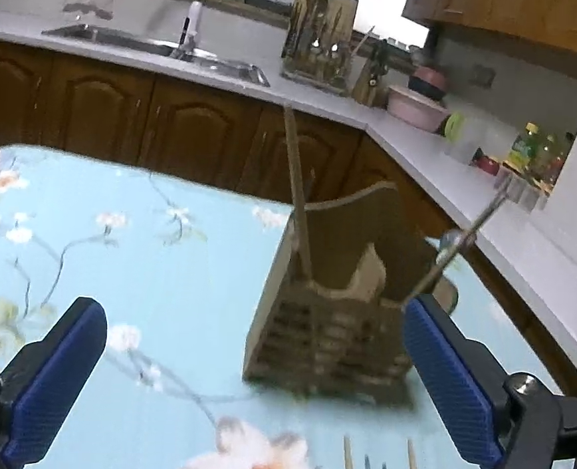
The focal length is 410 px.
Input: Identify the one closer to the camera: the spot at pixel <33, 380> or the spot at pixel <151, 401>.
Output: The spot at pixel <33, 380>
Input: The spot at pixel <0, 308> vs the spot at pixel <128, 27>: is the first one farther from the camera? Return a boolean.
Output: False
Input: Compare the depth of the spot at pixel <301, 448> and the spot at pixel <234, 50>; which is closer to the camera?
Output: The spot at pixel <301, 448>
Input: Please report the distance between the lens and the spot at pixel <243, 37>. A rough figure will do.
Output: 162 centimeters
